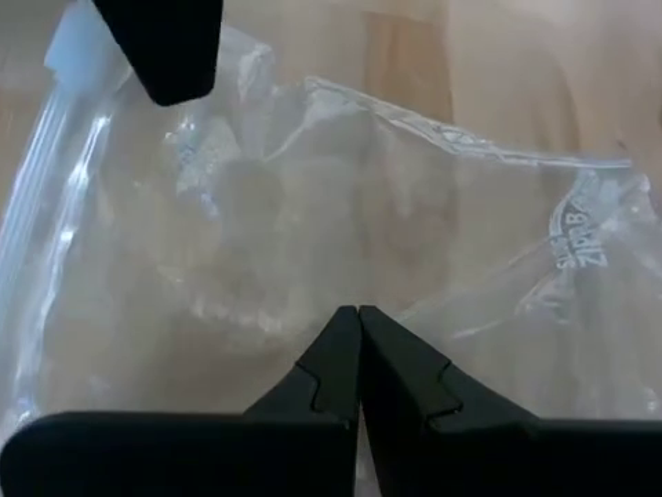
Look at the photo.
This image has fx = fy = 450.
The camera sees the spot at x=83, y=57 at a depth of 0.115 m.
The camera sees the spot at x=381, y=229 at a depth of 0.120 m.
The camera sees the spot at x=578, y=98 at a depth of 0.150 m.
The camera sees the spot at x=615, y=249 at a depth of 0.134 m.
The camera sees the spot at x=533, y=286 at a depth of 0.125 m.
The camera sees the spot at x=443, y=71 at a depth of 0.141 m.
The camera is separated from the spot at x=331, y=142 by 0.124 m.
